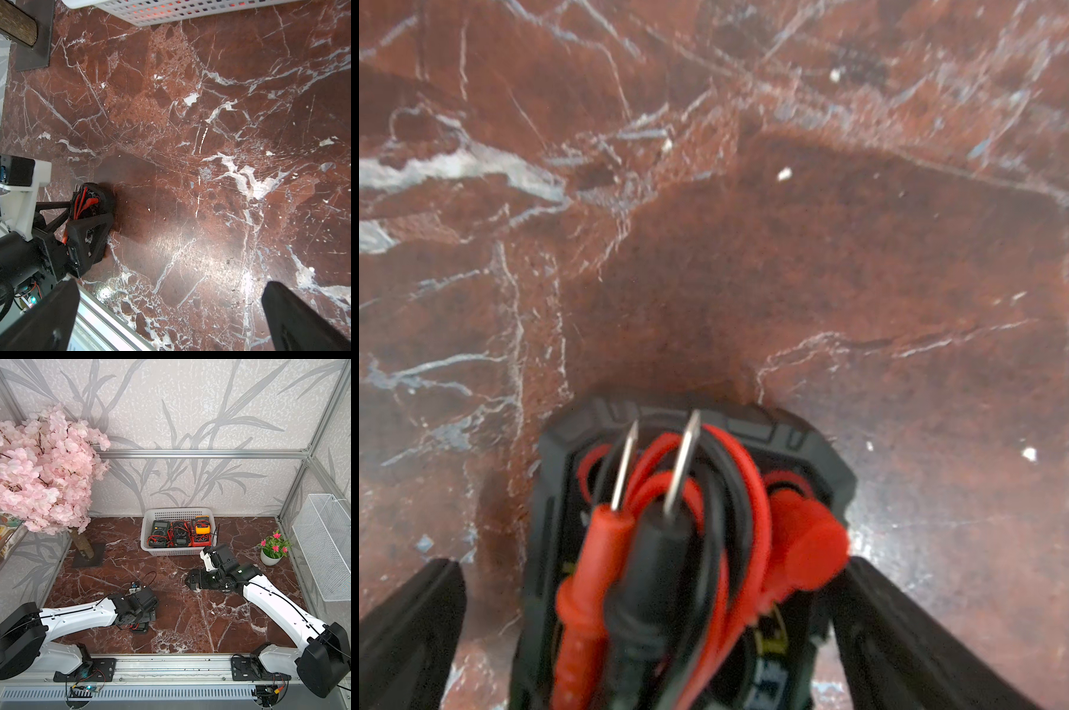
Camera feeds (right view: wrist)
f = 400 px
> Please estimate how far the multimeter located at [670, 542] lies from point [890, 141]. (in centimeters) A rough figure will do. Just the number.
11
> I want to know how far point [498, 376] is from point [385, 339]. (in centimeters) A rough figure will do. Just the number.
3
> The multimeter located at [670, 542] — depth? (in centimeters) A rough figure will do. Just the number.
5
> How far from point [842, 393] is point [484, 221]? (in centimeters) A rough figure will do. Just the number.
10
> please estimate depth for point [484, 221]
(in centimeters) A rough figure will do. Just the number.
9
> What's the 3D distance point [864, 247] to point [876, 64]? (in centimeters) A rough figure will do. Just the number.
4
> So which is further, point [385, 339] or point [890, 141]?
point [890, 141]
